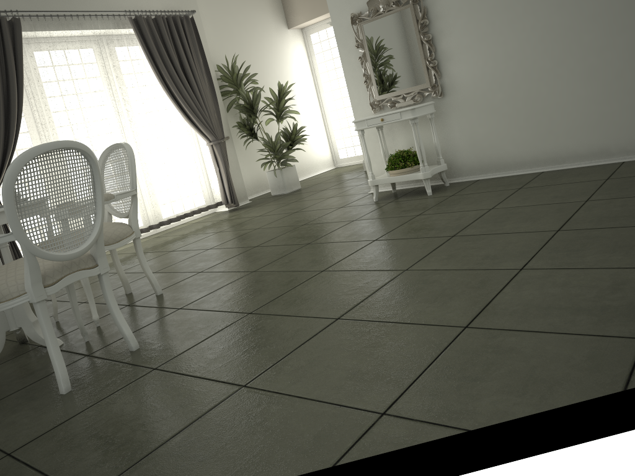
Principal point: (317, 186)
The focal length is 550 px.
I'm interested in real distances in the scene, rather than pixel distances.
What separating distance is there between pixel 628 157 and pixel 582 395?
3.41 metres

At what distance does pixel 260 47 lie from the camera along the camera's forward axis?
8717 mm

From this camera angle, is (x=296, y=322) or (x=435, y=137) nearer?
(x=296, y=322)

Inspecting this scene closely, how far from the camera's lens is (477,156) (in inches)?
199

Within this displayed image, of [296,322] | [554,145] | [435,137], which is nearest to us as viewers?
[296,322]

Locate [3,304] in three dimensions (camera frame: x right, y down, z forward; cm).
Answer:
(-135, 51, 235)

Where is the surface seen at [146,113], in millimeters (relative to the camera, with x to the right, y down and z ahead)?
(-2055, -880, 6584)

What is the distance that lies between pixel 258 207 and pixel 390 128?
7.21 ft

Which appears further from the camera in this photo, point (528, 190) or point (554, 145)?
point (554, 145)

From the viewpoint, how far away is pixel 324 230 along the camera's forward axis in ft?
14.7

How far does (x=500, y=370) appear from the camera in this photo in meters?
1.68

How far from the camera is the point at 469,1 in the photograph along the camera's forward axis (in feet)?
15.6

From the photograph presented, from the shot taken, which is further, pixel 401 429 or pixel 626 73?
pixel 626 73

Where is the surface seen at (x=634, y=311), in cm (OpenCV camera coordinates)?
(107, 42, 185)

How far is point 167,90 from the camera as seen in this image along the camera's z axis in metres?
6.65

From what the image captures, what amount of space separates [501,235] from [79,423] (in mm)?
2285

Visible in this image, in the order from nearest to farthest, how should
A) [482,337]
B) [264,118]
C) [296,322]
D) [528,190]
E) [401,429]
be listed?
[401,429] < [482,337] < [296,322] < [528,190] < [264,118]

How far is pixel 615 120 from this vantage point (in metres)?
4.29

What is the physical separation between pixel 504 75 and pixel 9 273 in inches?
157

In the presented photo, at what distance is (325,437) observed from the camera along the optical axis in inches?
61.3

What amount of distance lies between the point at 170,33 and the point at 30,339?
4.54m

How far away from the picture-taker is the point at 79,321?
2990 millimetres

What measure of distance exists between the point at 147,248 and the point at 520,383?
16.1 ft
